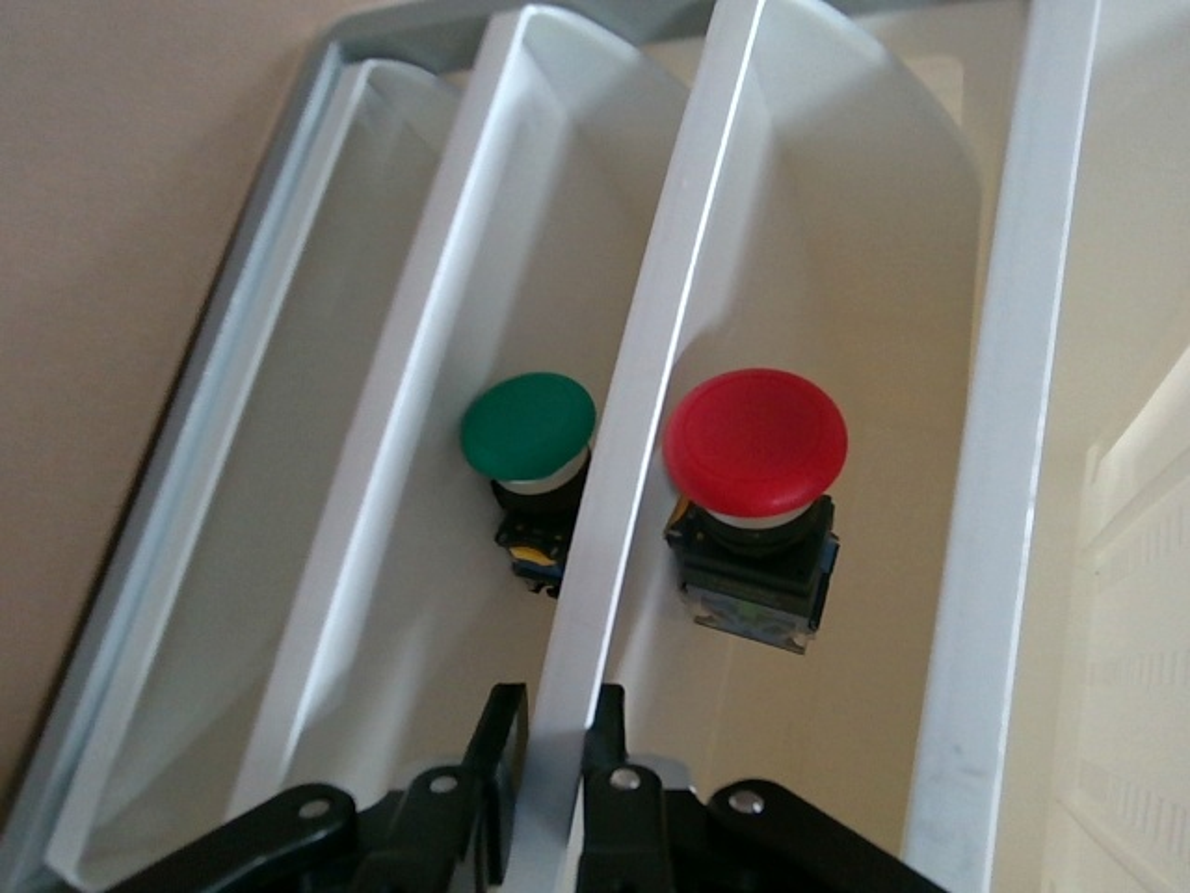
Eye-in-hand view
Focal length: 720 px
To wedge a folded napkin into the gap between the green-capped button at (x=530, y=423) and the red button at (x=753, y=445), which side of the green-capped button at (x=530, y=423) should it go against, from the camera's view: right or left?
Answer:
right
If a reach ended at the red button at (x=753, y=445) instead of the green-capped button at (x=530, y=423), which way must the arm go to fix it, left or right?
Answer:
left
